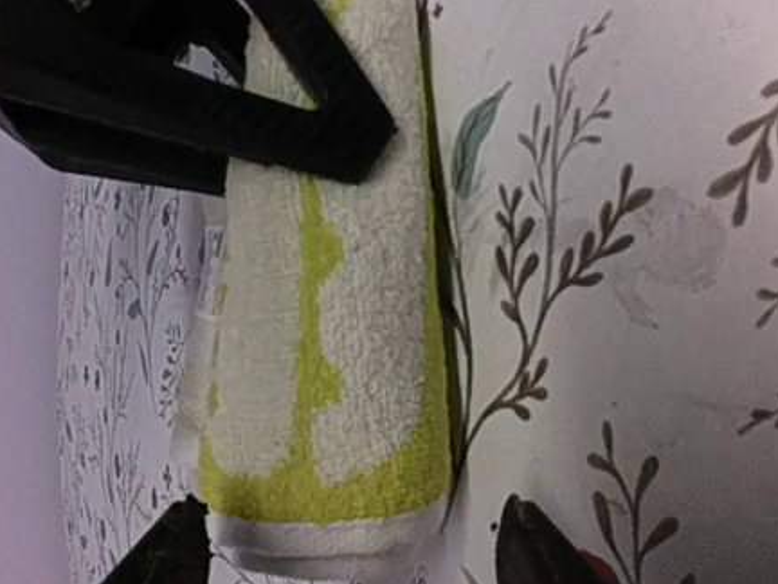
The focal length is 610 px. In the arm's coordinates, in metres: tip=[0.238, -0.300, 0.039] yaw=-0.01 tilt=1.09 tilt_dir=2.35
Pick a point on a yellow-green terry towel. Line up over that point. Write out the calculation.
Yellow-green terry towel: at (314, 408)
Spot straight below the gripper: (381, 526)
Gap right in the image ≈ -0.008 m
Gap up in the image ≈ 0.021 m
Image right, in the arm's axes = (cos(yaw), sin(yaw)) = (cos(-0.01), sin(-0.01)) = (1.000, -0.010)
Image up, in the arm's axes = (-sin(yaw), cos(yaw)) = (0.010, 1.000)
Move = gap right × image right + gap up × image up = -0.008 × (1.000, -0.010) + 0.021 × (0.010, 1.000) = (-0.008, 0.021) m
New position = tip + move = (0.238, -0.300) + (-0.008, 0.021) = (0.230, -0.279) m
Distance to move = √((-0.008)² + 0.021²) = 0.022 m
Lined up to begin with (within 0.02 m)? 0.022 ≥ 0.02, so no
